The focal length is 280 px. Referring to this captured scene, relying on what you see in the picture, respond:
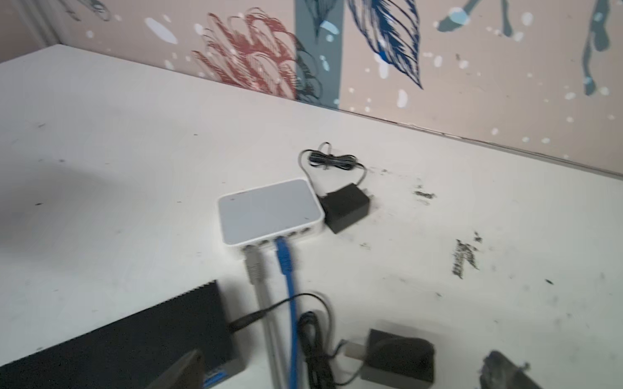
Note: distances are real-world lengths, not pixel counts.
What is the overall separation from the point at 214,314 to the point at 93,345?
0.081m

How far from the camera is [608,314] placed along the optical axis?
9.27 inches

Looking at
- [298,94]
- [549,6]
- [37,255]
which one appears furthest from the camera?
[298,94]

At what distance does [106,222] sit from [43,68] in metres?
0.433

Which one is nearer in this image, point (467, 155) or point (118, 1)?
point (467, 155)

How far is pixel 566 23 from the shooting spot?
1.106 ft

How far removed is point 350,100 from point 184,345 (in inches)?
17.17

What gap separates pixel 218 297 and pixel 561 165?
1.627ft

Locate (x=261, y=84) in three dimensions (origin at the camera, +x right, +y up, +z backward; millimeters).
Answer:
(-93, 200, -572)

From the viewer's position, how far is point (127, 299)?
0.865ft

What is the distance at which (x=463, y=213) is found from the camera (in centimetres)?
32.8

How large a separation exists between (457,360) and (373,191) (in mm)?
195

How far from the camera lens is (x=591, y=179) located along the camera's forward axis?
14.42 inches

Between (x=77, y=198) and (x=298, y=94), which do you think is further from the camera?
(x=298, y=94)

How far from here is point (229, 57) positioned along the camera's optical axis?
56.7 cm

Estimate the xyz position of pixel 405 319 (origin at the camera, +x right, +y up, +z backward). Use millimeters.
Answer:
(86, -106, -243)

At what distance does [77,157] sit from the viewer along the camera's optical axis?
0.401m

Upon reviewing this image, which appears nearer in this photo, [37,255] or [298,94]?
[37,255]

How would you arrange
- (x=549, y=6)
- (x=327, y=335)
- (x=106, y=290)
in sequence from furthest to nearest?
(x=549, y=6) > (x=106, y=290) > (x=327, y=335)

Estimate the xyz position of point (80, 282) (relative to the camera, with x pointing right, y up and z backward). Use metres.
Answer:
(-0.205, -0.075, -0.276)

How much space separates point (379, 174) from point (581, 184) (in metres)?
0.294

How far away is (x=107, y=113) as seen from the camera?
47.4 centimetres

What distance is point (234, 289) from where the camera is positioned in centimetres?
26.6
